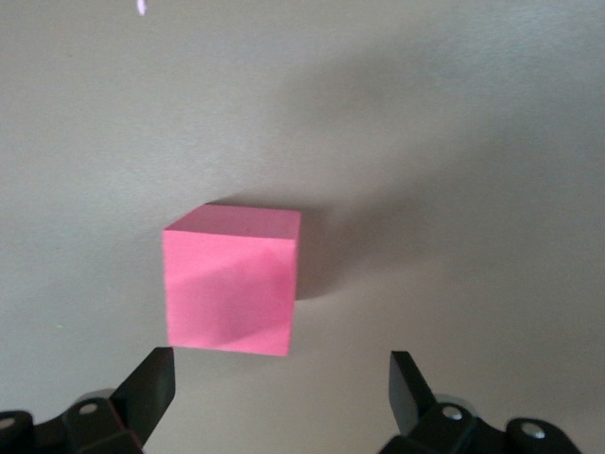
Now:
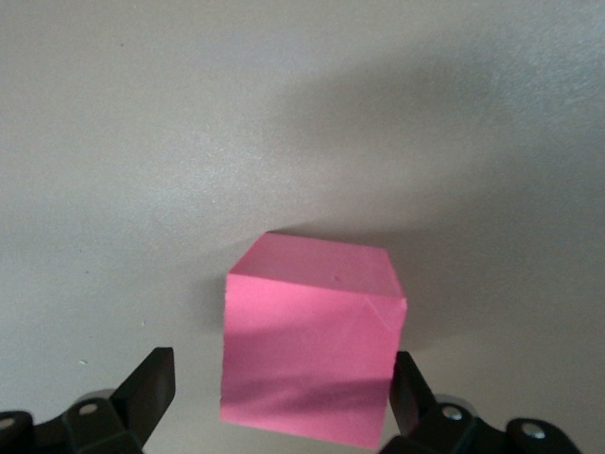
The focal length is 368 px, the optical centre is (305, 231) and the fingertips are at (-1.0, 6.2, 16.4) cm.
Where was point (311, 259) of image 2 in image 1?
[233, 220]
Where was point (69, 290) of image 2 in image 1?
[44, 265]
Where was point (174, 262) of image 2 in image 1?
[130, 234]
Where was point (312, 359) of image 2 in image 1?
[231, 290]
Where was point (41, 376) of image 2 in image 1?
[25, 343]
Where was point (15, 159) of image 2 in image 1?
out of view
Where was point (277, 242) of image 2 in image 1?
[209, 210]
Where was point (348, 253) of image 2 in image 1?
[264, 215]
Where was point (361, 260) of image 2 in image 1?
[273, 218]
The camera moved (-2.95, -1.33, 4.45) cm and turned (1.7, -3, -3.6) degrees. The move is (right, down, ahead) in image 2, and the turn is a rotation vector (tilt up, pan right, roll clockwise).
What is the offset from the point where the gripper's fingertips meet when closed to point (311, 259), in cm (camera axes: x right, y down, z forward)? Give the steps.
Match in image 1: (233, 220)
Lens distortion: small
With the camera's turn undone = (233, 220) rotated by (-1.7, 3, 3.6) degrees = (253, 227)
Disparity in x = 253 − 311 = -58 px
Pixels from centre = 253 − 305 = -52 px
Depth = (focal length × move right − pixels from centre × move ahead) ÷ disparity = (368 × (-2.95) − (-52) × 4.45) ÷ (-58) = (-1085.6 − (-231.4)) ÷ (-58) = -854.2 ÷ (-58) = 14.7 cm
Right of the camera = (x − centre x) × depth ÷ focal length = (311 − 305) × 14.7 ÷ 368 = 0.2 cm
Down from the camera = (y − centre y) × depth ÷ focal length = (259 − 231) × 14.7 ÷ 368 = 1.1 cm
Offset = (right, down, depth) − fingertips = (0.2, 1.1, 14.7) − (-1.0, 6.2, 16.4) = (1.2, -5.1, -1.7) cm
Would the fingertips close on that exact spot? no
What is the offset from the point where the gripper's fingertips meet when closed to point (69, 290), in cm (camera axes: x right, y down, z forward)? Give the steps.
Match in image 1: (44, 265)
Lens distortion: small
With the camera's turn undone = (44, 265) rotated by (-1.7, 3, 3.6) degrees = (69, 259)
Disparity in y = 259 − 290 = -31 px
Pixels from centre = 259 − 231 = 28 px
Depth = (focal length × move down − pixels from centre × move ahead) ÷ disparity = (368 × (-1.33) − 28 × 4.45) ÷ (-31) = (-489.44 − 124.6) ÷ (-31) = -614.04 ÷ (-31) = 19.8 cm
Right of the camera ≈ -12.9 cm
Down from the camera ≈ 3.3 cm
Offset = (right, down, depth) − fingertips = (-12.9, 3.3, 19.8) − (-1.0, 6.2, 16.4) = (-11.9, -2.9, 3.4) cm
Would the fingertips close on that exact spot? no
